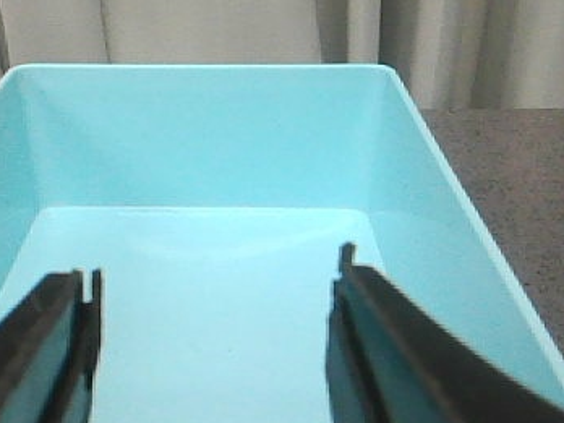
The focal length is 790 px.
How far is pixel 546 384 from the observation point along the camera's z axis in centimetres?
25.2

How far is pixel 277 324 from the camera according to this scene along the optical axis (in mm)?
429

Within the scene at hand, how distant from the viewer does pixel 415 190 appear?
40.2 centimetres

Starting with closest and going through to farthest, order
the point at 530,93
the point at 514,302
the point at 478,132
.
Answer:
1. the point at 514,302
2. the point at 478,132
3. the point at 530,93

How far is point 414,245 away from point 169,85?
0.187 metres

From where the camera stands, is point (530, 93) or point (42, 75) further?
point (530, 93)

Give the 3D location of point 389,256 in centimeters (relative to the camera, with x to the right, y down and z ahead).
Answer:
(6.0, 2.5, 45.8)

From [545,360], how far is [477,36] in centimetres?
52.2

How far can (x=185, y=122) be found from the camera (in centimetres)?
50.2

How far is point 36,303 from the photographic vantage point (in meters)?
0.104

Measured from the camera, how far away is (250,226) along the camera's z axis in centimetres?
51.7

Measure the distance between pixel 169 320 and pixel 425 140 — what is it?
0.537 ft

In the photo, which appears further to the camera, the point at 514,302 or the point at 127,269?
the point at 127,269

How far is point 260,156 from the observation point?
0.515m

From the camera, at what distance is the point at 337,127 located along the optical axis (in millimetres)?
506

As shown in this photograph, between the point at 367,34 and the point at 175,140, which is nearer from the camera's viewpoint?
the point at 175,140

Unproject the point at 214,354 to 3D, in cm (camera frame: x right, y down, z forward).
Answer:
(-3.4, 7.1, 40.6)

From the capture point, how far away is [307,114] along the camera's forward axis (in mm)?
501

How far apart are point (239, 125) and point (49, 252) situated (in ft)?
0.466

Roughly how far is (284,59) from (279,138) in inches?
7.45

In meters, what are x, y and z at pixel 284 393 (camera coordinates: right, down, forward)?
(0.000, 0.084, 0.385)

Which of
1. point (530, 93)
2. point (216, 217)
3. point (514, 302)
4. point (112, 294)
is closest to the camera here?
point (514, 302)

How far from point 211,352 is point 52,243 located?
14.4 cm
